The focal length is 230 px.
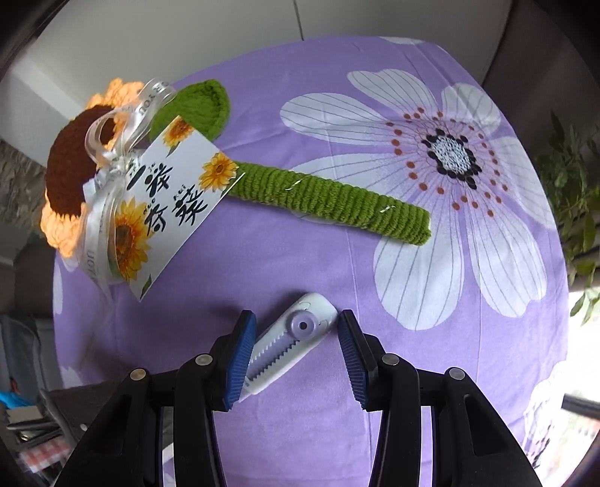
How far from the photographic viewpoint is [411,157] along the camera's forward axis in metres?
0.138

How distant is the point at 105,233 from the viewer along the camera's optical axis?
0.355ft

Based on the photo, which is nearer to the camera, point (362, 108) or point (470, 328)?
point (470, 328)

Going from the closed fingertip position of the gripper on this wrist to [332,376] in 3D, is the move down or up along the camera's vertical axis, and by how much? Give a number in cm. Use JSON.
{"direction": "down", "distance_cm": 3.2}

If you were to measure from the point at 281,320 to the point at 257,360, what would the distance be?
2.6 centimetres

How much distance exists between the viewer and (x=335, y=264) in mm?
132

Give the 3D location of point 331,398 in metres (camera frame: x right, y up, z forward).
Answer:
(0.019, -0.083, 0.116)

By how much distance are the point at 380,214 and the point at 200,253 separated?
11.5 centimetres

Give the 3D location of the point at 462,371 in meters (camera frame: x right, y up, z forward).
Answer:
(0.062, -0.043, 0.063)

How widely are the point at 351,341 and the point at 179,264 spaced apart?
4.88 inches

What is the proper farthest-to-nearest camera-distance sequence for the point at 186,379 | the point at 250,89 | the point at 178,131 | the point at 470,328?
1. the point at 250,89
2. the point at 178,131
3. the point at 470,328
4. the point at 186,379

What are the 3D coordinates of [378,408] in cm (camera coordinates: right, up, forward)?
(2.8, -5.4, 6.5)

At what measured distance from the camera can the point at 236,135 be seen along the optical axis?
16.5 centimetres

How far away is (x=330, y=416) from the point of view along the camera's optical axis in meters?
0.113

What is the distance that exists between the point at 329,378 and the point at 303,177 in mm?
114

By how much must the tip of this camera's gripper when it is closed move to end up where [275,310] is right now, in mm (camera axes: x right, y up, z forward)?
(-14, 5, 3)

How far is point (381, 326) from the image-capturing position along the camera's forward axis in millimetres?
121

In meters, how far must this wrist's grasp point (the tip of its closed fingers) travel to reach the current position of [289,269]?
0.030

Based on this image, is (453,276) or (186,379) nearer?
(186,379)

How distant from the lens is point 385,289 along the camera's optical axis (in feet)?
0.409

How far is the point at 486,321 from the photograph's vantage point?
0.108 metres

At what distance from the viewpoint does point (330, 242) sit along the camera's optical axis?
135 millimetres

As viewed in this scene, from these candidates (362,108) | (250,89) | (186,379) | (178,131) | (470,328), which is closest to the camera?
(186,379)

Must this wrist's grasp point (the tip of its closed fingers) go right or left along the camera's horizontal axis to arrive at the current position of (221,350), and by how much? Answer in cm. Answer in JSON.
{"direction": "left", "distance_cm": 3.2}

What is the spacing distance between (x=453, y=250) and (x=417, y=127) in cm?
9.9

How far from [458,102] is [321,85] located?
13.3 cm

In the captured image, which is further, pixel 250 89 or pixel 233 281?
pixel 250 89
